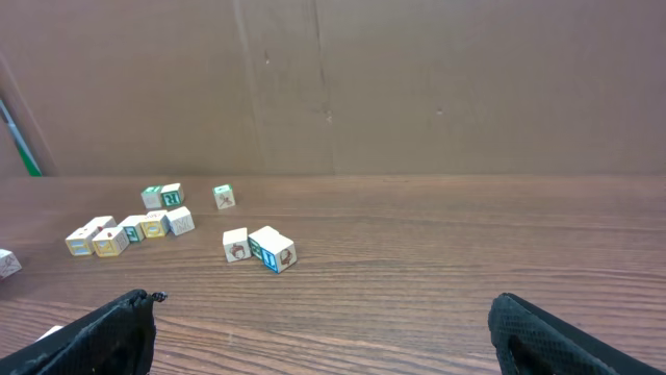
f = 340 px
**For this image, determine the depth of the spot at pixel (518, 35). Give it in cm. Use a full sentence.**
The spot at pixel (518, 35) sits 48.8 cm from the camera.

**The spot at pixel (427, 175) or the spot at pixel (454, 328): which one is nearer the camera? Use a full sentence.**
From the camera's viewpoint, the closer of the spot at pixel (427, 175) and the spot at pixel (454, 328) is the spot at pixel (454, 328).

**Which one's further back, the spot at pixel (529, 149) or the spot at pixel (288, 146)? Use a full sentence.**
Depth comparison of the spot at pixel (529, 149) and the spot at pixel (288, 146): the farther is the spot at pixel (288, 146).

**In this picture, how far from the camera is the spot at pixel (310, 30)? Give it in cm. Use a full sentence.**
The camera is separated from the spot at pixel (310, 30) by 55.7 cm.

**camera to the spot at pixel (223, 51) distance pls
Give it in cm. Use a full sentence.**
The camera's distance to the spot at pixel (223, 51) comes out to 61.2 cm.

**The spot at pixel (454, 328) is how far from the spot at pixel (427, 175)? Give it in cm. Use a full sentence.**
Measured in 3D, the distance from the spot at pixel (427, 175) to the spot at pixel (454, 328) is 34.0 cm.

